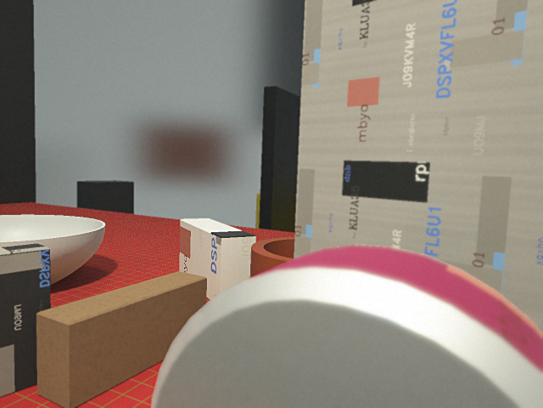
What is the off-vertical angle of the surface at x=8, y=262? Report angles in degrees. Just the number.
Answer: 0
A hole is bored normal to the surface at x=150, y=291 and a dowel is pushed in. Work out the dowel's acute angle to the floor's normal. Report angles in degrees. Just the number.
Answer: 2
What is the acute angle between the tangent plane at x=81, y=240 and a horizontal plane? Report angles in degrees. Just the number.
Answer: 83
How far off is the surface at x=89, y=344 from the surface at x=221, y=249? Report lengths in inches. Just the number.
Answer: 5.0
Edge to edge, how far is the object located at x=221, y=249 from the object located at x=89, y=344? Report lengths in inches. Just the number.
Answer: 1.8
